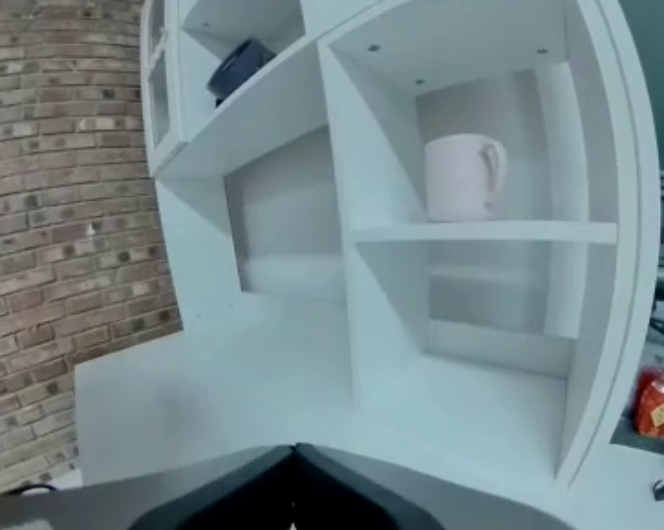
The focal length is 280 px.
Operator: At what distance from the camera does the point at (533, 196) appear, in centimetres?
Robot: ~45.8 centimetres
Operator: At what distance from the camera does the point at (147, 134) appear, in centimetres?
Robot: ~72.6 centimetres
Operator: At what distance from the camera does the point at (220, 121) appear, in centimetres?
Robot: ~51.3 centimetres
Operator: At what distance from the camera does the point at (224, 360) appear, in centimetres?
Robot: ~56.7 centimetres
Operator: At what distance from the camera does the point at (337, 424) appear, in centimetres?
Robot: ~34.1 centimetres
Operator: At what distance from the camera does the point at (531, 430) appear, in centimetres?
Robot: ~27.3 centimetres
